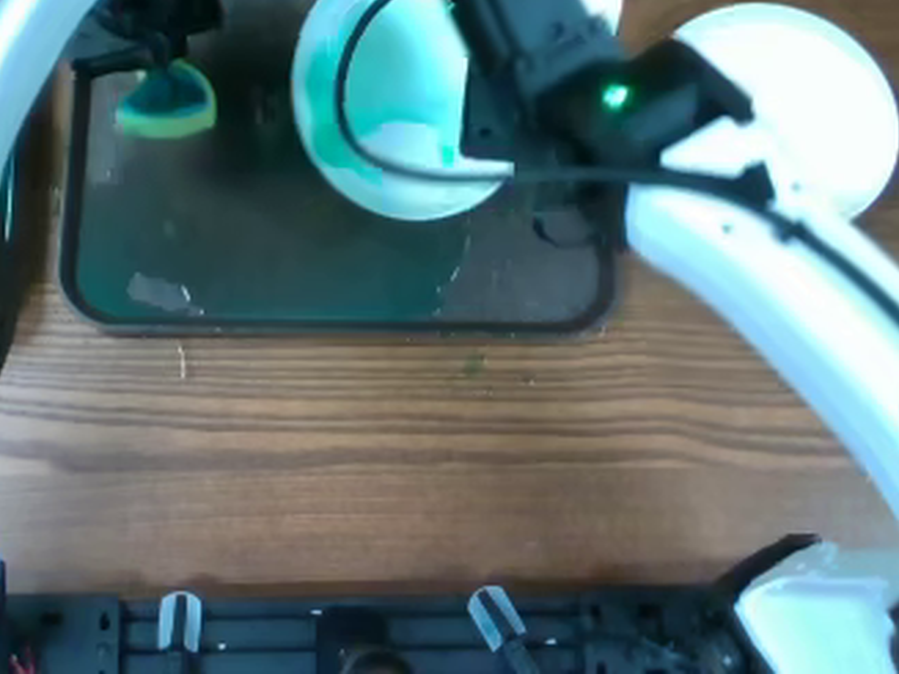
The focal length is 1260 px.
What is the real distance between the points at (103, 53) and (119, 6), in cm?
5.1
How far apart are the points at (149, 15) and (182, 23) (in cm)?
3.5
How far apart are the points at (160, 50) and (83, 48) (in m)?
0.050
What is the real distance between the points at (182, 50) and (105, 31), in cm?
5.1
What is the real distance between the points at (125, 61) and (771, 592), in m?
0.476
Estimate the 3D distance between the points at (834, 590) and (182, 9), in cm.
47.9
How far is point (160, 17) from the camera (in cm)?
76.0
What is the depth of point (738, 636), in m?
0.691
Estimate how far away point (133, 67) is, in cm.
79.8
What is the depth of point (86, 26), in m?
0.778
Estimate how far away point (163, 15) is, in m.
0.760
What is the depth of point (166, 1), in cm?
74.9
